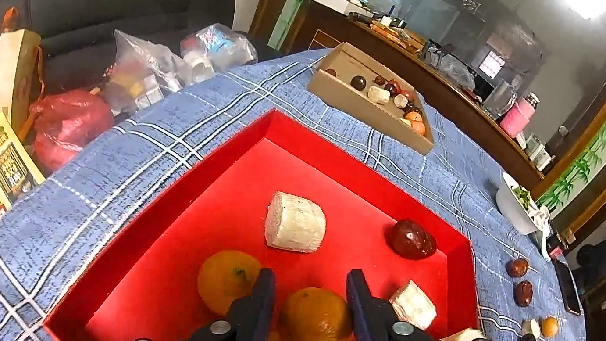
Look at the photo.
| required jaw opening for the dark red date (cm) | 3.1 |
